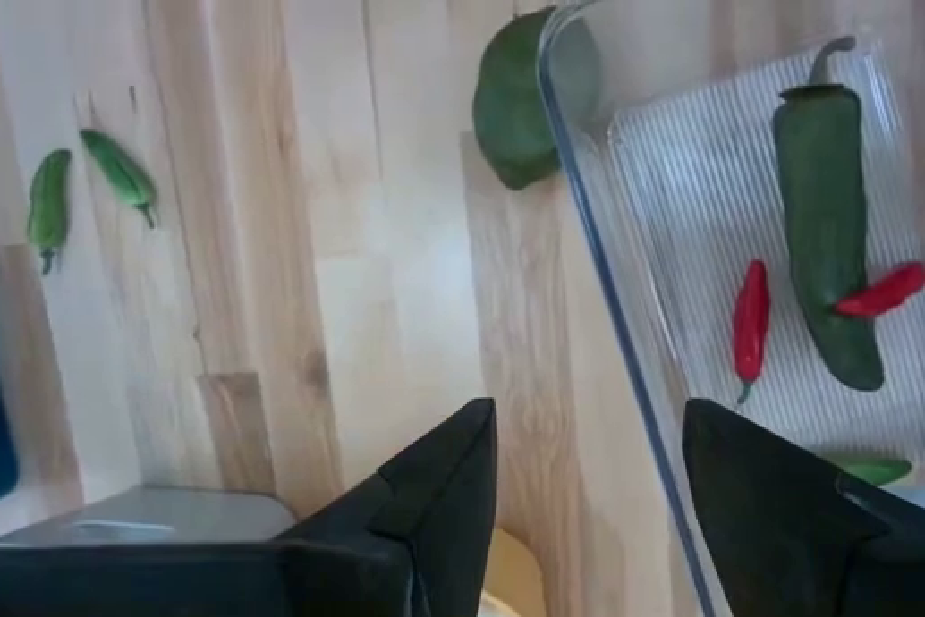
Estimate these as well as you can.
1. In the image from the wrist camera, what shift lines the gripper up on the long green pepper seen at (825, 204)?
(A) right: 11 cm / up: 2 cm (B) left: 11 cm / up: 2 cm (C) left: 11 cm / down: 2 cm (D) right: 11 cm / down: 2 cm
(A) right: 11 cm / up: 2 cm
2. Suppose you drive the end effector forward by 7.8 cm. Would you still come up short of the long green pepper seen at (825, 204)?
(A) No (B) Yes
(B) Yes
